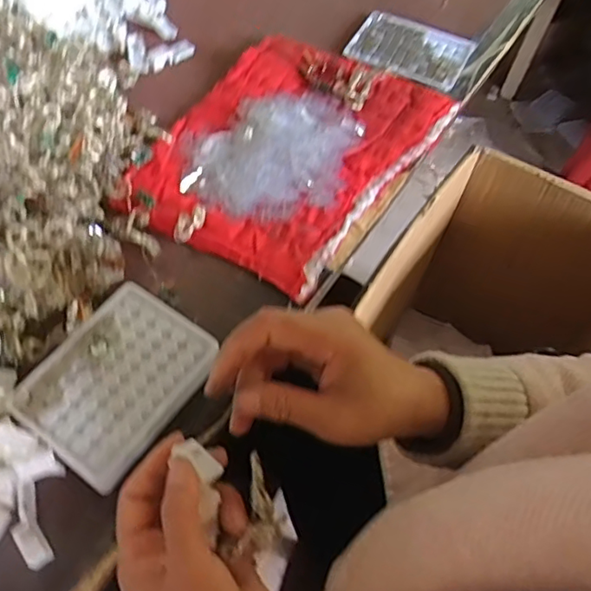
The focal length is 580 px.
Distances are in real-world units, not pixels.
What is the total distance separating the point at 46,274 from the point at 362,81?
0.387m

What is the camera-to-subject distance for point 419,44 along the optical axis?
68.0 cm

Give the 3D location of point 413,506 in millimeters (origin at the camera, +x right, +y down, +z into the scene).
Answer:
(59, 106, 303)

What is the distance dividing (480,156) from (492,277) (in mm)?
218

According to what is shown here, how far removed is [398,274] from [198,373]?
51.2cm

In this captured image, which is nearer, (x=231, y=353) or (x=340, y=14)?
(x=231, y=353)

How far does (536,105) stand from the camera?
175.9 cm

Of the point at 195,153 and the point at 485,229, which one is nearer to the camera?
the point at 195,153

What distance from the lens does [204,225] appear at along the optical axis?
51.7 centimetres

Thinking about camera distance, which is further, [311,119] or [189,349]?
[311,119]

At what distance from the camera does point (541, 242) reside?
93.5 cm

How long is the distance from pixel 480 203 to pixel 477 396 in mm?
629

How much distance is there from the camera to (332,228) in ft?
1.738

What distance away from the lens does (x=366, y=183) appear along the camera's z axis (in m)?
0.561

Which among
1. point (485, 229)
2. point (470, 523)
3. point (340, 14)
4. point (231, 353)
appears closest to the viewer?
point (470, 523)

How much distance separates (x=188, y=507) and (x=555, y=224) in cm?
77.5

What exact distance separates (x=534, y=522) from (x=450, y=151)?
140.5 cm

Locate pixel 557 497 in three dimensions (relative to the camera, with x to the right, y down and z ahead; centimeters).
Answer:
(10.4, 8.1, 24.5)

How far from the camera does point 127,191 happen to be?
1.721 ft

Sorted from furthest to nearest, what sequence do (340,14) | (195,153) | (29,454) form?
(340,14) → (195,153) → (29,454)

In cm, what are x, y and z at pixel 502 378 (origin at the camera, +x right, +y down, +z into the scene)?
(13.2, 5.3, 38.9)

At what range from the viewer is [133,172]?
21.41 inches

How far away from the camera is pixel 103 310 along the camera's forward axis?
44.2cm
